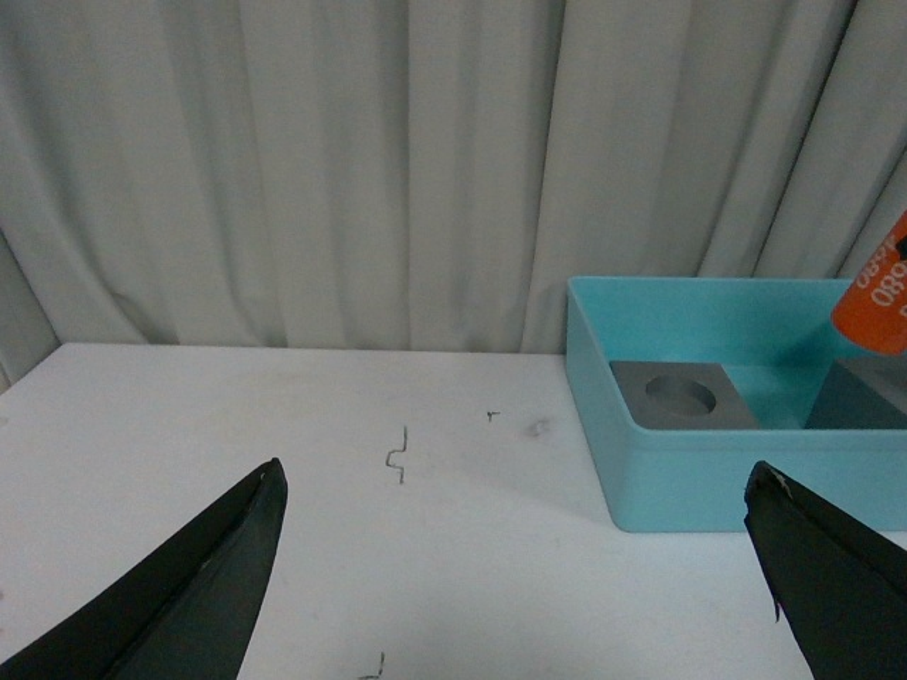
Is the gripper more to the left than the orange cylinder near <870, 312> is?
yes

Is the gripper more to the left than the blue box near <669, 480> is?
yes

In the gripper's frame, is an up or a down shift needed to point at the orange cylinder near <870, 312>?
down

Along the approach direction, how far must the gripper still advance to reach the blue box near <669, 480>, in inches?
8.1

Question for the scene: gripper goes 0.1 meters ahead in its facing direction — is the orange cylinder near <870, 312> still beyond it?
yes

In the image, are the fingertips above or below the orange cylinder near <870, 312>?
below

